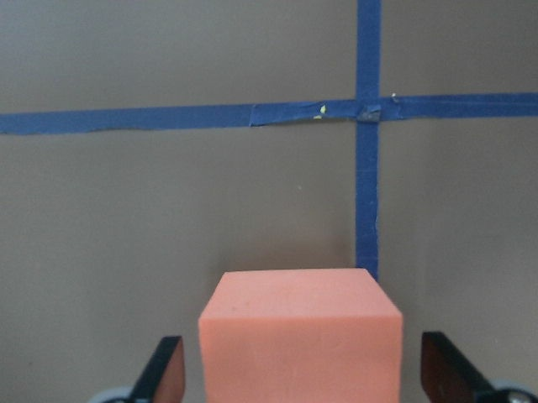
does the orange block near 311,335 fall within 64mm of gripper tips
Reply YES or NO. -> YES
